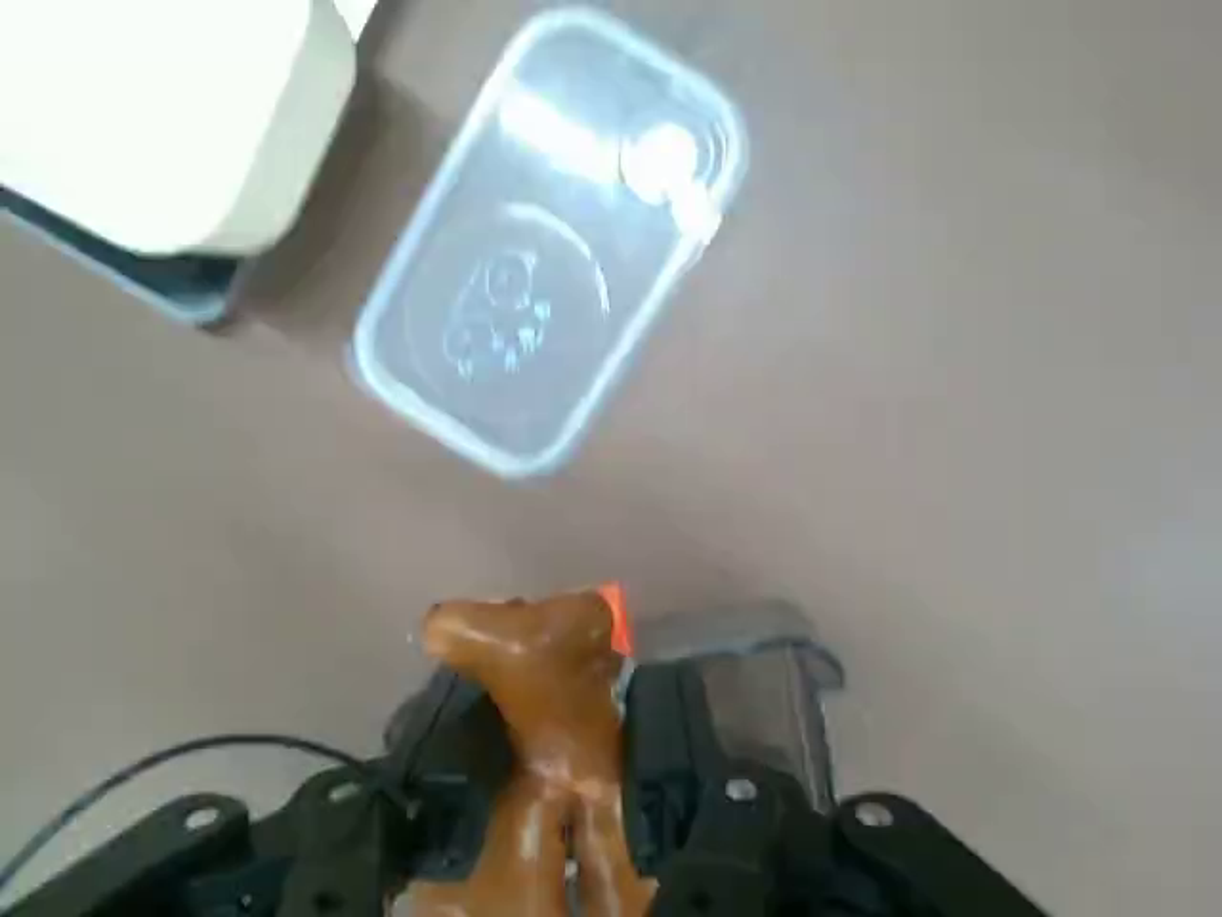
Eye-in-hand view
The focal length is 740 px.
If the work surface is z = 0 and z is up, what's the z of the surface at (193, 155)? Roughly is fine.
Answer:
Its height is 9 centimetres.
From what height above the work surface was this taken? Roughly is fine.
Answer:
It's 33 centimetres up.
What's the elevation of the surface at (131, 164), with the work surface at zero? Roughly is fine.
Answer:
It's 10 centimetres up.
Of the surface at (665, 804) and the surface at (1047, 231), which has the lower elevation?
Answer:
It's the surface at (1047, 231).
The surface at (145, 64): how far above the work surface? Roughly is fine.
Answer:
It's 10 centimetres up.
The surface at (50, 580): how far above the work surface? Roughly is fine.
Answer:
It's 0 centimetres up.
